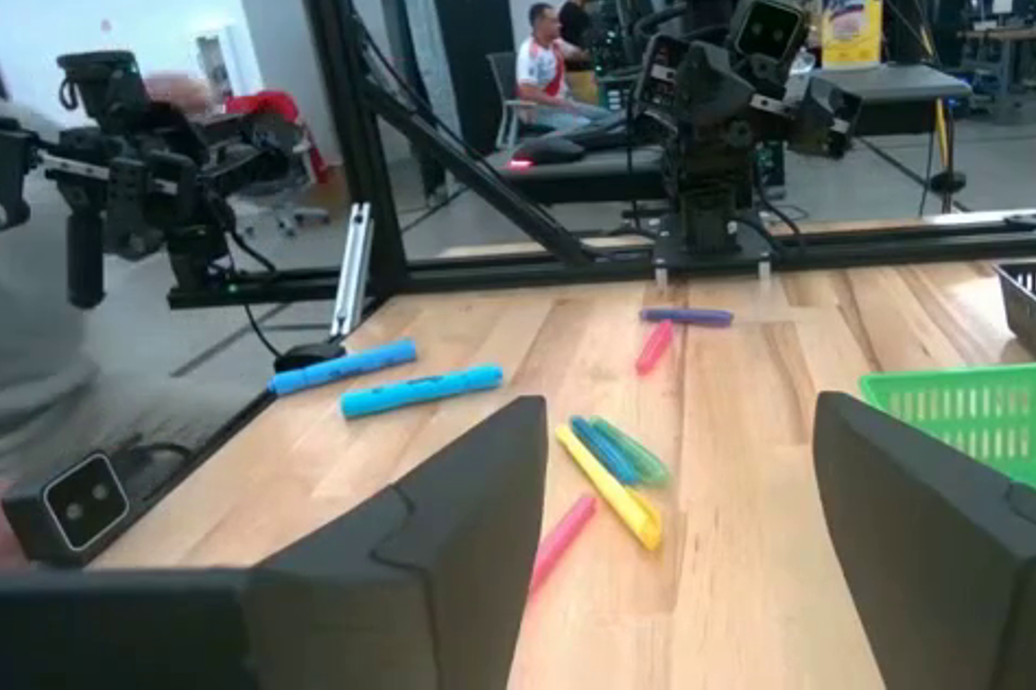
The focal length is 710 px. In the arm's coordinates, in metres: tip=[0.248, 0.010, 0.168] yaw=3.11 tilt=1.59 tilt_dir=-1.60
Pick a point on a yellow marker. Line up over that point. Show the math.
Yellow marker: at (628, 503)
Going straight down, the gripper lands: below the image
Offset right in the image: about -0.022 m
Offset up in the image: about 0.231 m
Image right, in the arm's axes = (cos(yaw), sin(yaw)) = (cos(3.11), sin(3.11)) = (-1.000, 0.032)
Image up, in the arm's axes = (-sin(yaw), cos(yaw)) = (-0.032, -1.000)
Move = offset right * image right + offset up * image up = -0.022 * (-1.000, 0.032) + 0.231 * (-0.032, -1.000) = (0.015, -0.232) m
New position = tip + move = (0.248, 0.010) + (0.015, -0.232) = (0.263, -0.222) m
Distance to move = sqrt(0.015^2 + (-0.232)^2) = 0.232 m
Lined up before the move (within 0.02 m)? 0.232 >= 0.02, so no
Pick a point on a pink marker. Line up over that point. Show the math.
Pink marker: at (564, 533)
Going straight down, the gripper lands: below the image
Offset right in the image: about -0.056 m
Offset up in the image: about 0.216 m
Image right, in the arm's axes = (cos(yaw), sin(yaw)) = (cos(3.11), sin(3.11)) = (-1.000, 0.032)
Image up, in the arm's axes = (-sin(yaw), cos(yaw)) = (-0.032, -1.000)
Move = offset right * image right + offset up * image up = -0.056 * (-1.000, 0.032) + 0.216 * (-0.032, -1.000) = (0.049, -0.218) m
New position = tip + move = (0.248, 0.010) + (0.049, -0.218) = (0.297, -0.208) m
Distance to move = sqrt(0.049^2 + (-0.218)^2) = 0.223 m
Lined up before the move (within 0.02 m)? 0.223 >= 0.02, so no
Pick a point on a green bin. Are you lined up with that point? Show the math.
Green bin: at (1021, 415)
Going straight down, the gripper lands: below the image
Offset right in the image: about 0.202 m
Offset up in the image: about 0.255 m
Image right, in the arm's axes = (cos(yaw), sin(yaw)) = (cos(3.11), sin(3.11)) = (-1.000, 0.032)
Image up, in the arm's axes = (-sin(yaw), cos(yaw)) = (-0.032, -1.000)
Move = offset right * image right + offset up * image up = 0.202 * (-1.000, 0.032) + 0.255 * (-0.032, -1.000) = (-0.210, -0.249) m
New position = tip + move = (0.248, 0.010) + (-0.210, -0.249) = (0.038, -0.239) m
Distance to move = sqrt((-0.210)^2 + (-0.249)^2) = 0.326 m
Lined up (within 0.02 m)? 0.326 >= 0.02, so no
